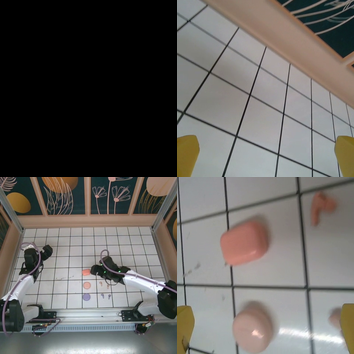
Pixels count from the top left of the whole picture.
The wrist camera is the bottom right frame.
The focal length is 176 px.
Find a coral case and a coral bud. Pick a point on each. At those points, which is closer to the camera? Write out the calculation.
Coral case: pixel (243, 243), depth ≈ 20.1 cm
Coral bud: pixel (320, 208), depth ≈ 17.0 cm
Depths: 17.0 < 20.1
Closer: coral bud
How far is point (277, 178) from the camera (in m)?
0.198
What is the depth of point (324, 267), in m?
0.174
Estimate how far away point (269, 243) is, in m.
0.204
